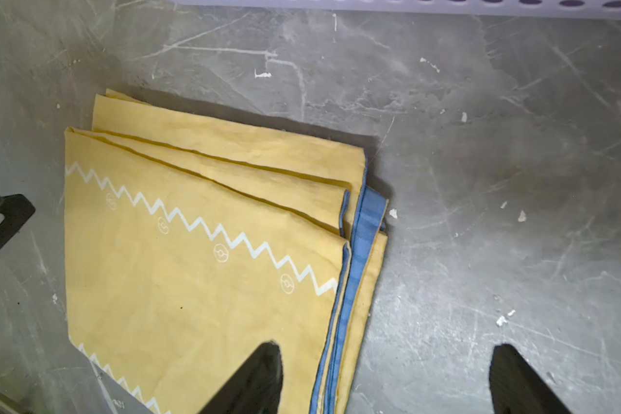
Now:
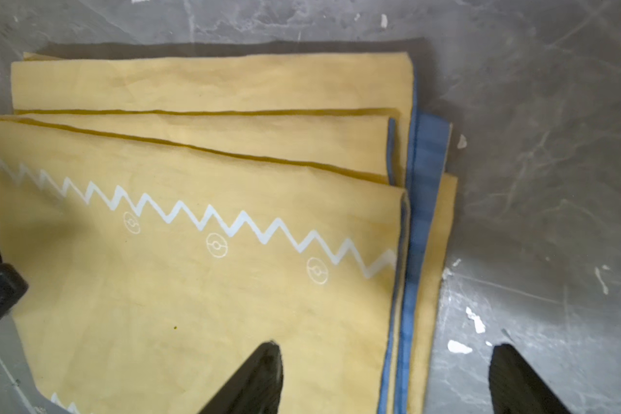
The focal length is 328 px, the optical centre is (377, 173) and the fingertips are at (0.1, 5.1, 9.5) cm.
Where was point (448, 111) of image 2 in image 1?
[512, 191]
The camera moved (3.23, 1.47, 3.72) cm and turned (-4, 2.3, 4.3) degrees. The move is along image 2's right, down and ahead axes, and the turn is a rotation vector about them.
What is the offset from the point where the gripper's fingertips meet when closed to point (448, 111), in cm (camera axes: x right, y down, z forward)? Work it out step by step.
In image 1: (512, 191)
Lens distortion: small
Corrected for the turn = (512, 191) rotated by (4, -2.3, -4.3) degrees = (497, 158)
Disparity in x = 497 - 448 = 49 px
Pixels from centre = 497 - 377 = 120 px
Depth = (focal length × move right - pixels from centre × move ahead) / disparity = (328 × 3.23 - 120 × 3.72) / 49 = (1059.44 - 446.4) / 49 = 613.04 / 49 = 12.5 cm
Right of the camera ≈ 2.7 cm
Down from the camera ≈ -2.2 cm
Offset = (right, down, depth) - fingertips = (2.7, -2.2, 12.5) - (0.1, 5.1, 9.5) = (2.6, -7.3, 3.0) cm
Would the fingertips close on that exact spot? no
